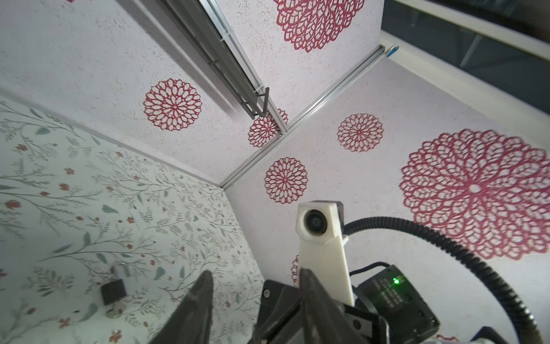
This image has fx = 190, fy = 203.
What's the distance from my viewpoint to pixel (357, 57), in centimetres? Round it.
83

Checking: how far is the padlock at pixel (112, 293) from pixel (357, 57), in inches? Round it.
42

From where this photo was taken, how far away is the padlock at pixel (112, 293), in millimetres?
307

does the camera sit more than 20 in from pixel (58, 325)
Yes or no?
no

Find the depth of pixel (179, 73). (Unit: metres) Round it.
0.54

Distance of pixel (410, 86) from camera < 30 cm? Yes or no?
no

